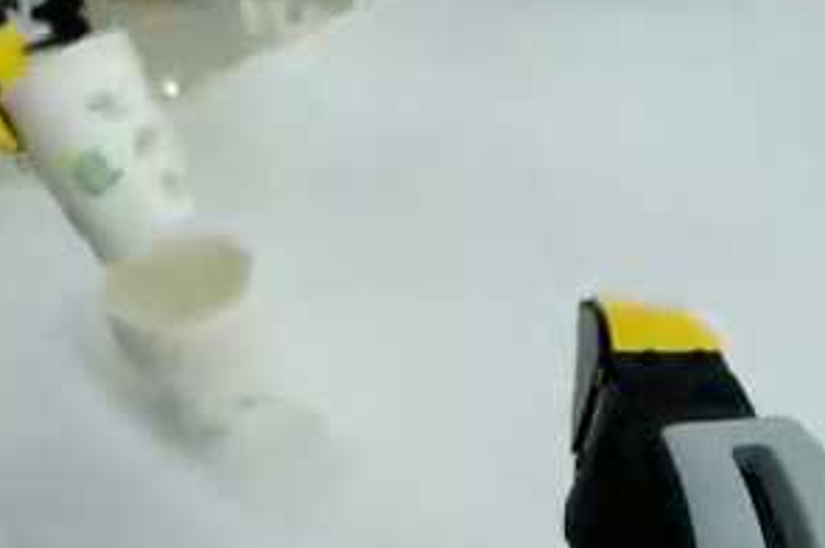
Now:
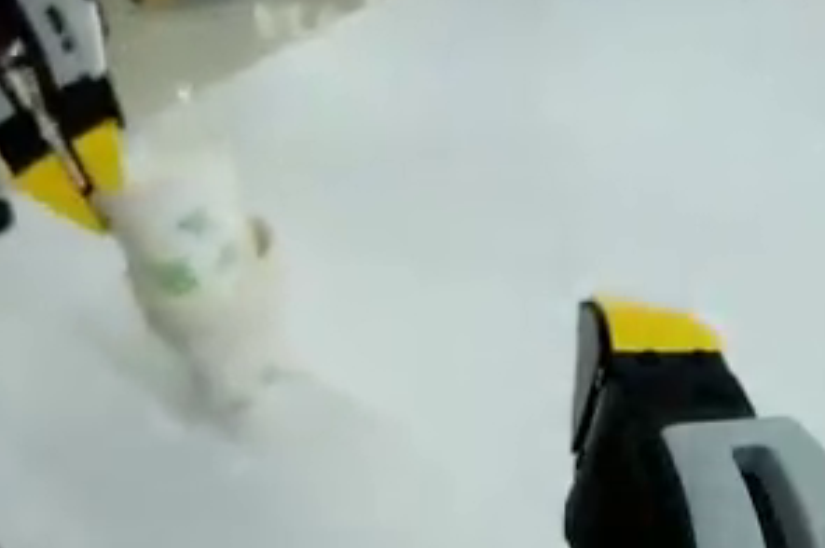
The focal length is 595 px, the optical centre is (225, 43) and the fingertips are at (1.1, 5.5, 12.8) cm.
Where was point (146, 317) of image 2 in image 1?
[121, 341]
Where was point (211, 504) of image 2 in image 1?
[189, 526]
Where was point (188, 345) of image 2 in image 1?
[162, 371]
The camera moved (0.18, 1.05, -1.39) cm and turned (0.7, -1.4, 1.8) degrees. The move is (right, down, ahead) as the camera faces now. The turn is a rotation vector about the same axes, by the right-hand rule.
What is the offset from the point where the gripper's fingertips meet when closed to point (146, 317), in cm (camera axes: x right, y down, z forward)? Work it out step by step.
Match in image 1: (121, 341)
Lens distortion: too large to triangulate
Estimated depth ≈ 25.8 cm
Right of the camera ≈ -3.7 cm
Down from the camera ≈ 12.9 cm
Offset = (right, down, depth) - fingertips = (-3.7, 12.9, 25.8) - (1.1, 5.5, 12.8) = (-4.8, 7.4, 13.0) cm
Is that point where the fingertips would close? no
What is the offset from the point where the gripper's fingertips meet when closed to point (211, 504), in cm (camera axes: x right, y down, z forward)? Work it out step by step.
Match in image 1: (189, 526)
Lens distortion: too large to triangulate
Estimated depth ≈ 22.6 cm
Right of the camera ≈ -0.7 cm
Down from the camera ≈ 22.5 cm
Offset = (right, down, depth) - fingertips = (-0.7, 22.5, 22.6) - (1.1, 5.5, 12.8) = (-1.8, 17.0, 9.8) cm
Is that point where the fingertips would close? no
